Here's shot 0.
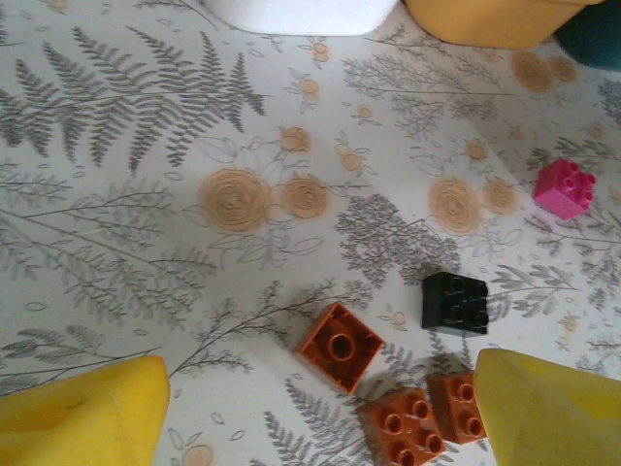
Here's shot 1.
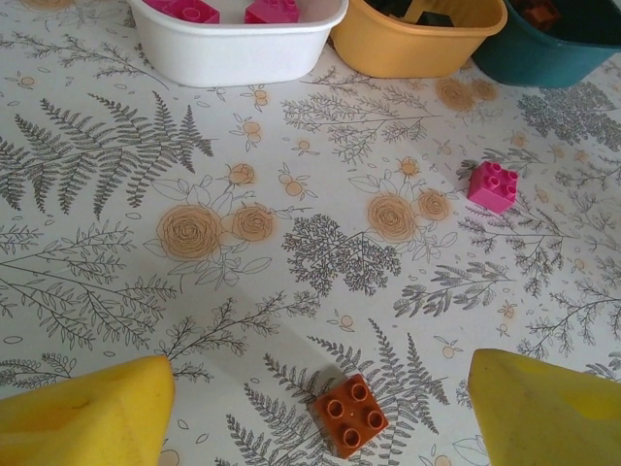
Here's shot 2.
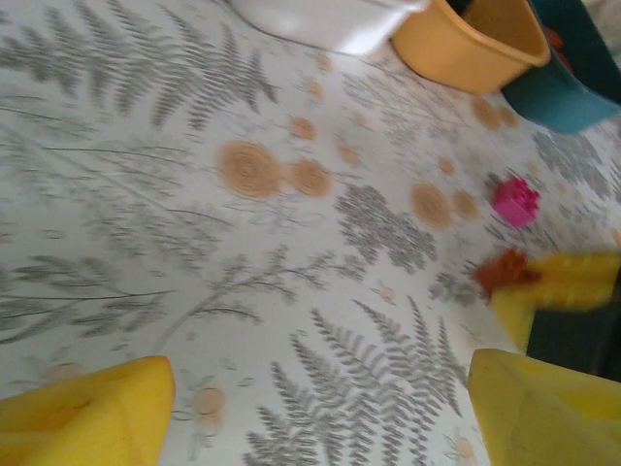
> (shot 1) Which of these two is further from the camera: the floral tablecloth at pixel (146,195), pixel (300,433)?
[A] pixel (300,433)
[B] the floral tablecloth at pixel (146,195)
[B] the floral tablecloth at pixel (146,195)
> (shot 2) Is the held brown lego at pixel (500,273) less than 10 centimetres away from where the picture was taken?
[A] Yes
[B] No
[B] No
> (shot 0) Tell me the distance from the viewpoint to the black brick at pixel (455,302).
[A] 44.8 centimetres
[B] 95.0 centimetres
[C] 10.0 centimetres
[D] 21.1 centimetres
[D] 21.1 centimetres
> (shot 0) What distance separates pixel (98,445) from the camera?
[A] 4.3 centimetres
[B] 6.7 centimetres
[B] 6.7 centimetres
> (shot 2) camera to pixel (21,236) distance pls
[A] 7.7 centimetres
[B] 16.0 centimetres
[B] 16.0 centimetres
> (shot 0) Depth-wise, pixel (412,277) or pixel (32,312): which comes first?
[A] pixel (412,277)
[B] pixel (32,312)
[B] pixel (32,312)
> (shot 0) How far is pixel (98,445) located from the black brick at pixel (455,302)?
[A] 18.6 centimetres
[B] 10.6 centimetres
[A] 18.6 centimetres
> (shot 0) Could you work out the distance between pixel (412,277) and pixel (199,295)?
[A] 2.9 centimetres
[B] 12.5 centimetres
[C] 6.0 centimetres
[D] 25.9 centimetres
[B] 12.5 centimetres
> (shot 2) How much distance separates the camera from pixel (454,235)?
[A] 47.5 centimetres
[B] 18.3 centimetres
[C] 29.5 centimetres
[C] 29.5 centimetres
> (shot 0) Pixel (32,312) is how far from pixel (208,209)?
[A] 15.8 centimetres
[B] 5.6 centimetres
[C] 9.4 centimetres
[C] 9.4 centimetres
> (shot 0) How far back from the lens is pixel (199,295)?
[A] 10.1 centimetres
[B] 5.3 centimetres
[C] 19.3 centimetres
[C] 19.3 centimetres
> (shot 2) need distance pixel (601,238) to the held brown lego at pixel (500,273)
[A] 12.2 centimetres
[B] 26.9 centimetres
[B] 26.9 centimetres
